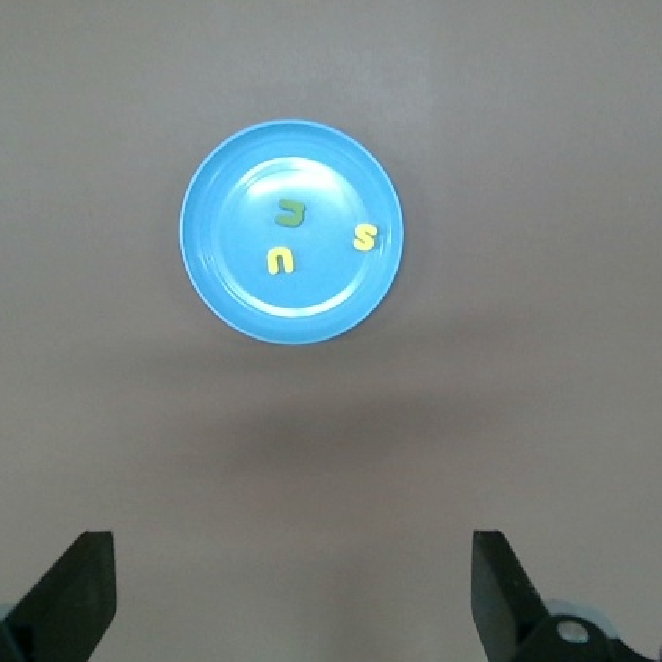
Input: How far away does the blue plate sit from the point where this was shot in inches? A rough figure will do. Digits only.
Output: 22
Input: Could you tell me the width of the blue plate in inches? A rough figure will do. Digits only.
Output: 8
